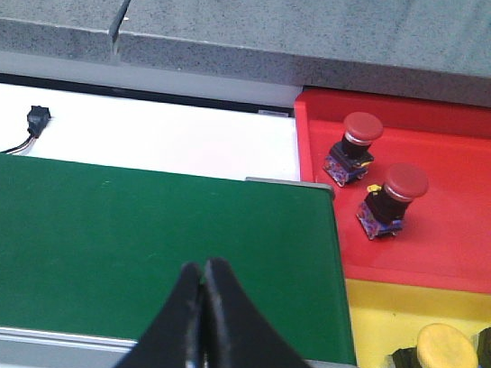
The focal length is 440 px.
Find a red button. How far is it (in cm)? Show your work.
Pixel: (363, 126)
Edges: (345, 126), (382, 126)
Size in the image = 382 - 345 = 37 px
True size: about 3.6 cm
Distance = focal length * true size / size in the image = 440 * 3.6 / 37 = 42.8 cm
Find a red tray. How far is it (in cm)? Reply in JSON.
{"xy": [441, 248], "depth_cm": 43.3}
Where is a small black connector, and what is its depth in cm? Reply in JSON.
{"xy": [39, 115], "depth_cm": 50.7}
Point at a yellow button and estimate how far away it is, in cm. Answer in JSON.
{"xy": [446, 352], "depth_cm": 29.2}
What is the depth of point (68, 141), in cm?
49.8
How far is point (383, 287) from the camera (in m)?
0.372
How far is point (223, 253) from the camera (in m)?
0.336
